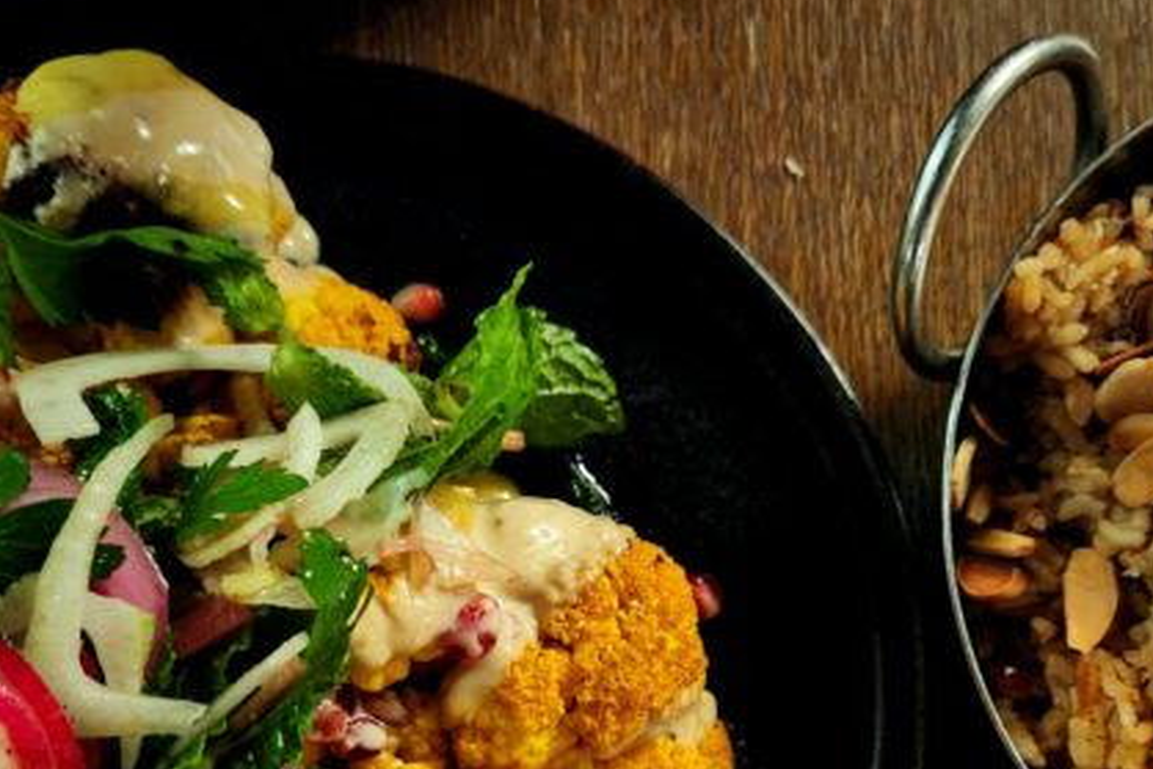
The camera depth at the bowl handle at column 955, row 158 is 43.3 cm.
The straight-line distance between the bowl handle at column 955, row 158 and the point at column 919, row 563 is 8.7 cm.
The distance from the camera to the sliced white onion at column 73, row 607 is 39.7 cm.
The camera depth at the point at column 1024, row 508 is 45.9 cm.
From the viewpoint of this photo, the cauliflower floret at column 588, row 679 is 44.1 cm away.
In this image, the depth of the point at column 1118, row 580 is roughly 45.1 cm.
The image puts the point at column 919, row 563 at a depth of 49.0 cm.
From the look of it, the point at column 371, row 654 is 42.7 cm from the camera.
